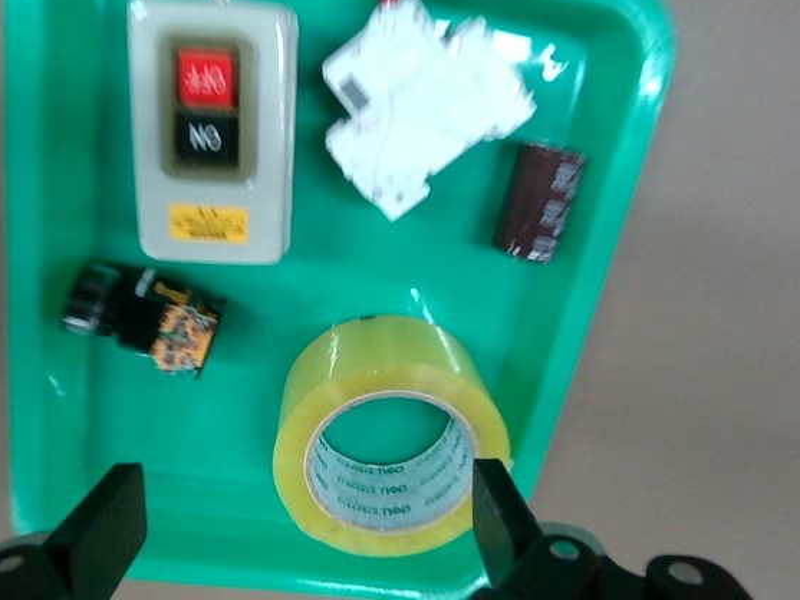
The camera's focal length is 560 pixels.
- The distance from the gripper fingertips to the yellow roll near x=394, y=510 is what? Round it.
- Around 0.14 metres
- How far is the green tray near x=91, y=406 laterally from where the fingertips are? Round it.
- Left 0.13 metres
